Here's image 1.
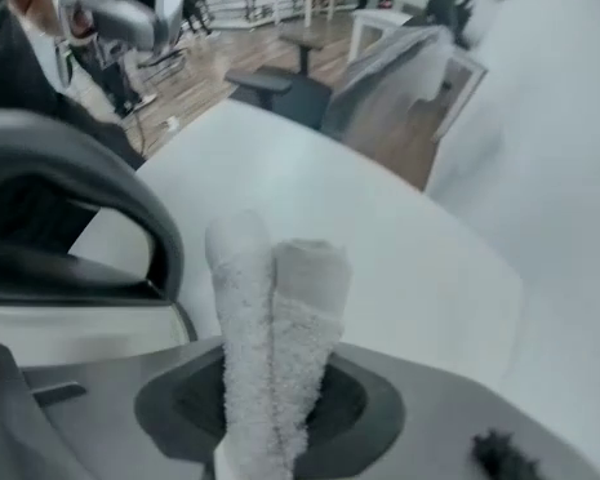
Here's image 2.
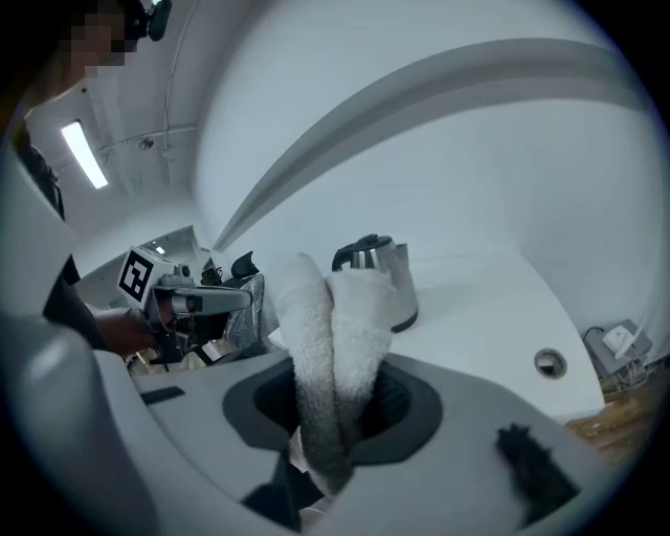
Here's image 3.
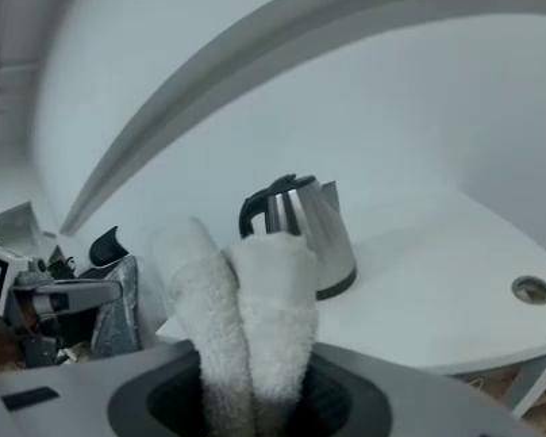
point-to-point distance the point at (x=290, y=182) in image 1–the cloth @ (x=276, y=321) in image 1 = 195 millimetres.
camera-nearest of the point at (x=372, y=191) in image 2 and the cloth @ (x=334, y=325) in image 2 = The cloth @ (x=334, y=325) in image 2.
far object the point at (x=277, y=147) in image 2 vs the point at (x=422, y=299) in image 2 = The point at (x=277, y=147) in image 2.
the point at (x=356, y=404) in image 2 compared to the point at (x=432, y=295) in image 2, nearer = The point at (x=356, y=404) in image 2.
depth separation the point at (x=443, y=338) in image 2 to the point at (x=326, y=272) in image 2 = 846 millimetres.
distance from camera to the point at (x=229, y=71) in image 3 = 680 millimetres.
